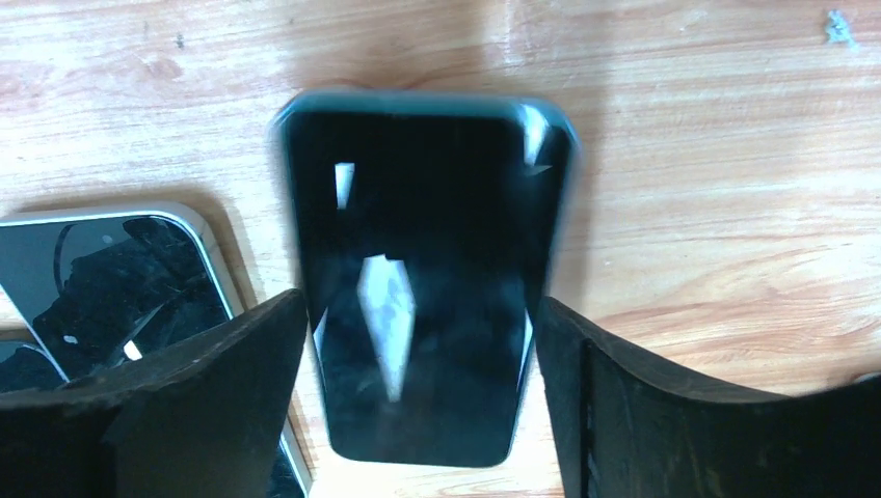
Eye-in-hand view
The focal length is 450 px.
From the end effector fingertips to the phone @ (429, 173) it is 5.2 cm.
